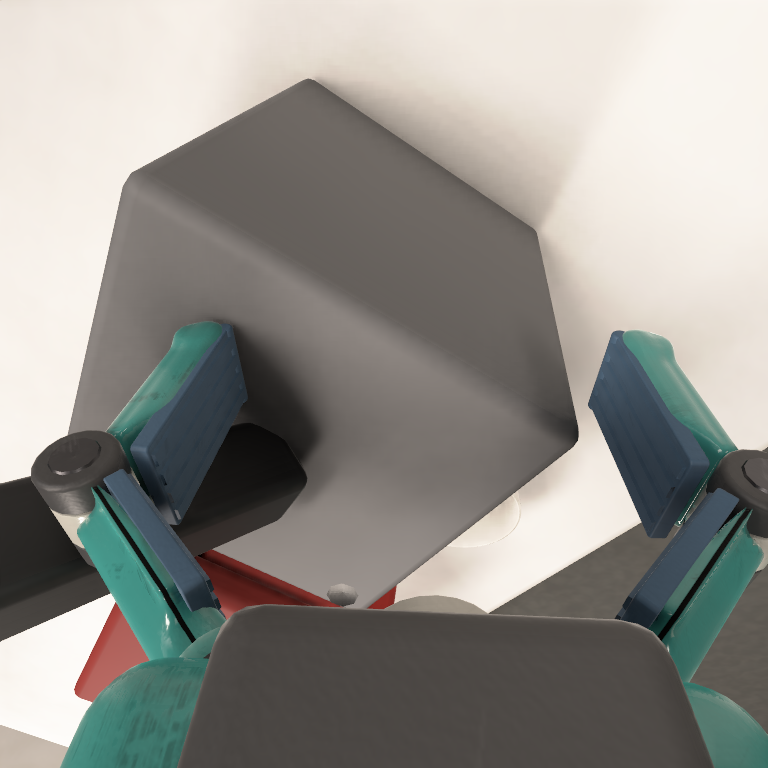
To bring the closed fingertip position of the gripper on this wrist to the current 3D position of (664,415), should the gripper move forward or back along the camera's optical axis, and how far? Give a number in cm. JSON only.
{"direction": "back", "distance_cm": 3.4}

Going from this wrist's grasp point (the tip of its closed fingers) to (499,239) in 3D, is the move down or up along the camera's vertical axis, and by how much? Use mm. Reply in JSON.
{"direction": "up", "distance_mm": 53}

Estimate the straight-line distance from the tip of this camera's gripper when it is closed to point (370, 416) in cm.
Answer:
2.0

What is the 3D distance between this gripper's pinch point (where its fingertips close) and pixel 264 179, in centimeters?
6.4

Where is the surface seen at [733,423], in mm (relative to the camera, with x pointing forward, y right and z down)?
(304, 208, 24)

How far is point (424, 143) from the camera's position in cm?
23.6

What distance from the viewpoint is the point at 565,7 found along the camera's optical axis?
0.20 metres

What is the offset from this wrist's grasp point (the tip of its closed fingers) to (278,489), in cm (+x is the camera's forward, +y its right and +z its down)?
(0.4, -3.7, 3.5)

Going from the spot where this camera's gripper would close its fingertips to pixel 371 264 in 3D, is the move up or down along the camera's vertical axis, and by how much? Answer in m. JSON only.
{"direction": "up", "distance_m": 0.026}

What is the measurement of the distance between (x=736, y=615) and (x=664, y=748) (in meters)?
2.15

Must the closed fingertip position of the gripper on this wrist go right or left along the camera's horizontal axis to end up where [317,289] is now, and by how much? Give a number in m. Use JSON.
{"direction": "left", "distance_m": 0.024}

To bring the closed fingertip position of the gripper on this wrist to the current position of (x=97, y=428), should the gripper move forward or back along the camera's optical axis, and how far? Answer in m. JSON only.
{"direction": "forward", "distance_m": 0.026}

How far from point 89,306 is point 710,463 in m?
0.34

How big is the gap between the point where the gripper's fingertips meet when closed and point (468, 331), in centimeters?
1.9

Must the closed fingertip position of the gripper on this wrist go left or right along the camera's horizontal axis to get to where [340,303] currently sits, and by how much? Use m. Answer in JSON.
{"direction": "left", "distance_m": 0.018}

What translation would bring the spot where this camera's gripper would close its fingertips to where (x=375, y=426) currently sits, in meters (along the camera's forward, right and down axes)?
(0.007, -0.010, 0.018)

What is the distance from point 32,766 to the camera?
3.29m

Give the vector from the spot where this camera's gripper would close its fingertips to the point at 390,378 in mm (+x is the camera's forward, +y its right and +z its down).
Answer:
(-4, -6, 5)

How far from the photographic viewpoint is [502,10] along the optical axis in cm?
20.2

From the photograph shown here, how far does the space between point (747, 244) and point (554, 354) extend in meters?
0.15
